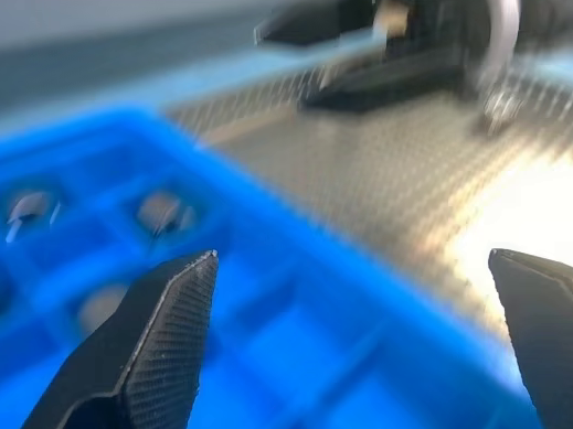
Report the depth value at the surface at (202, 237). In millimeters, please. 251
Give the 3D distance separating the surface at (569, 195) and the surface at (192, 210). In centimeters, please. 31
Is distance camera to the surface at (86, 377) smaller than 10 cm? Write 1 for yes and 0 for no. 1
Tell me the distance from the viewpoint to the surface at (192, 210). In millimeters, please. 281
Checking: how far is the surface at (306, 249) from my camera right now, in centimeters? 22
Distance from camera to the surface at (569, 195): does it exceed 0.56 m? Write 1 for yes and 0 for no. 0
